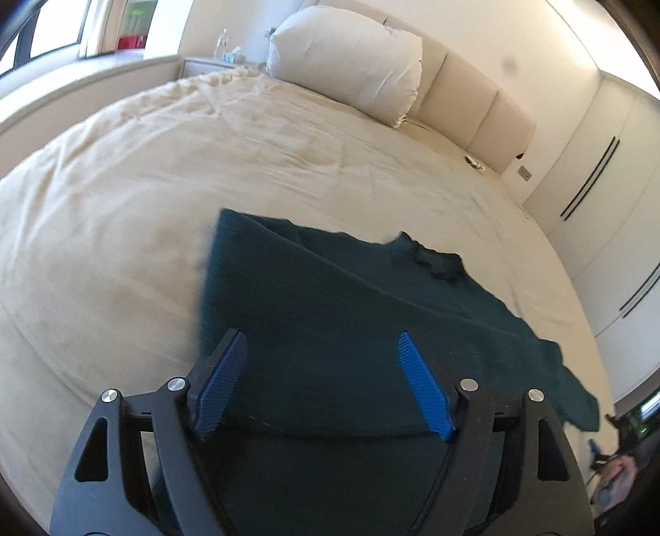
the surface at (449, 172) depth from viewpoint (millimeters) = 783
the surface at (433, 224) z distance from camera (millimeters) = 427
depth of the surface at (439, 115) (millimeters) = 1376
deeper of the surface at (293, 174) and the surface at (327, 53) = surface at (327, 53)
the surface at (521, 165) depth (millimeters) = 1722
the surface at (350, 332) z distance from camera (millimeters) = 186
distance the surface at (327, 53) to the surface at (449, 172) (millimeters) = 608
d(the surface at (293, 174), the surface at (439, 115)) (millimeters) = 1615
